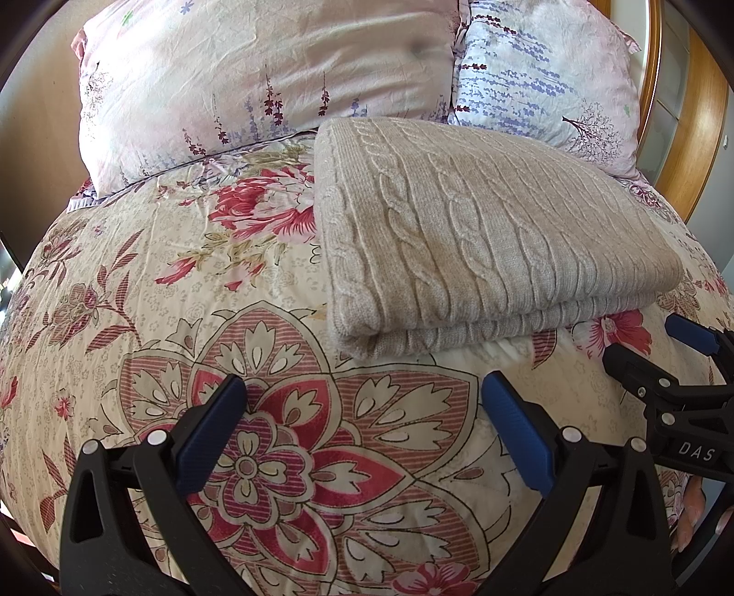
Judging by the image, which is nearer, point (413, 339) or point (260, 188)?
point (413, 339)

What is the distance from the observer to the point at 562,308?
4.56 inches

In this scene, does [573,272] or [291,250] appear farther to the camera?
[291,250]

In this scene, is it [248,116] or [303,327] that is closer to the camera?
[303,327]

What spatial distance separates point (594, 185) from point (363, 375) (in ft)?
0.70

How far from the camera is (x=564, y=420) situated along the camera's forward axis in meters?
0.09

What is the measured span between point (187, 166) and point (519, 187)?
33.8 cm

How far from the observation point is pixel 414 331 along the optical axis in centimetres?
10.6

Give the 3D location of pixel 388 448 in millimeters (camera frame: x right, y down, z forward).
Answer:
(9, 55, 94)

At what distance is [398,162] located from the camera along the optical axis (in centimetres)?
12.6

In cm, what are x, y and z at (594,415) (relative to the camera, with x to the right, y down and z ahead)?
(11.0, 5.5, 9.3)

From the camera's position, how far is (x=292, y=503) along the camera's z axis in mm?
82

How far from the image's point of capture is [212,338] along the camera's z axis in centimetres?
12.5

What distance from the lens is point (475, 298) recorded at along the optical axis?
0.10 meters

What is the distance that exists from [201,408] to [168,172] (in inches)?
12.43

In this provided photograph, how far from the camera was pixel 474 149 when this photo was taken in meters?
0.14

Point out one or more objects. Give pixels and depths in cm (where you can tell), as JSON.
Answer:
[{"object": "floral bedspread", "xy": [137, 293], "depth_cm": 14.6}, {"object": "beige cable-knit sweater", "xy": [481, 239]}]

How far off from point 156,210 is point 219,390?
0.22m
